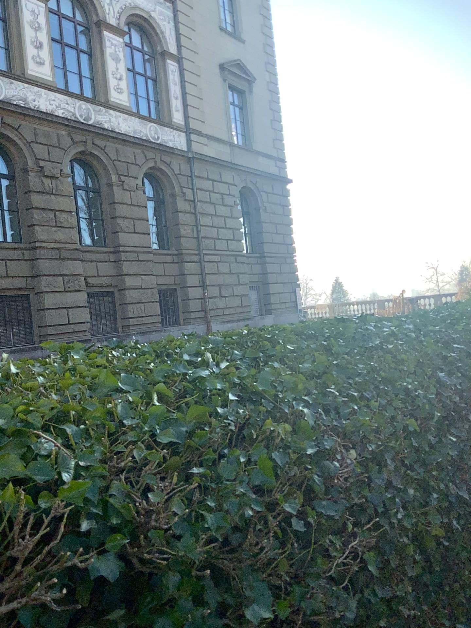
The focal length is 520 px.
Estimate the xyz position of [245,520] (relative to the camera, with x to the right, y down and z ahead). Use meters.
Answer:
(0.02, 0.46, 1.12)

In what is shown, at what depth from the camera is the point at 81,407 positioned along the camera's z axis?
1050 mm

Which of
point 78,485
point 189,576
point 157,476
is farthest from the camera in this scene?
point 157,476

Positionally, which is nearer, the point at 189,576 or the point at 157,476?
the point at 189,576

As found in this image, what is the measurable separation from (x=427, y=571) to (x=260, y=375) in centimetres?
117

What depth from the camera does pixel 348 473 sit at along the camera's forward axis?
1.48 m

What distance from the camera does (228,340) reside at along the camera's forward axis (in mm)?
2047

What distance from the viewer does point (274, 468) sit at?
4.44 feet

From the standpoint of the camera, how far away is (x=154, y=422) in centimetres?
113

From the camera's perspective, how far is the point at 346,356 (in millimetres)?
2293

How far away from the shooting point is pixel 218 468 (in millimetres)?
1120

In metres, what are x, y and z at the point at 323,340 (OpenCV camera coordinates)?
(0.43, 0.16, 2.48)

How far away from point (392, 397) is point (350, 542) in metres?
0.76

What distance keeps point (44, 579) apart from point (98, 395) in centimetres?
40

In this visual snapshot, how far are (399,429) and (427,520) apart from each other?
1.35ft

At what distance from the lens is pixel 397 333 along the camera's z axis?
3.01 m

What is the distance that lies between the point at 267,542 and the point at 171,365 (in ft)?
1.78

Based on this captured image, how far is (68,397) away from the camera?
3.50 feet

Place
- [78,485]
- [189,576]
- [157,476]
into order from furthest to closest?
[157,476]
[189,576]
[78,485]

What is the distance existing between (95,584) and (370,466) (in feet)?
3.05

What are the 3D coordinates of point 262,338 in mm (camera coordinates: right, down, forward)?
(119, 133, 2195)

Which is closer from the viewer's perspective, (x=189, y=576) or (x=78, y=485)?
(x=78, y=485)
